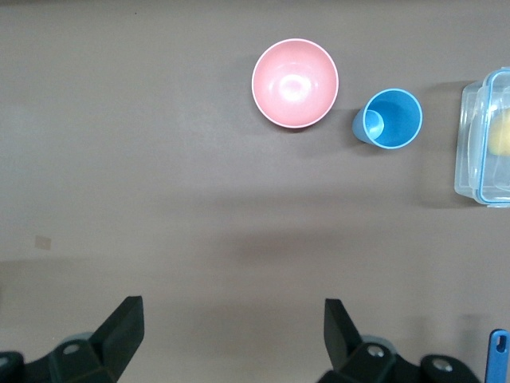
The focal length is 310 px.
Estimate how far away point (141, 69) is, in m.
0.533
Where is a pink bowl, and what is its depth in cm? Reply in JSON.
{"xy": [295, 80], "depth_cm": 51.9}
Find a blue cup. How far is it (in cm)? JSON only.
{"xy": [388, 123], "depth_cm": 51.4}
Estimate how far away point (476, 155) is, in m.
0.471
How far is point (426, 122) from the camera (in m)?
0.532
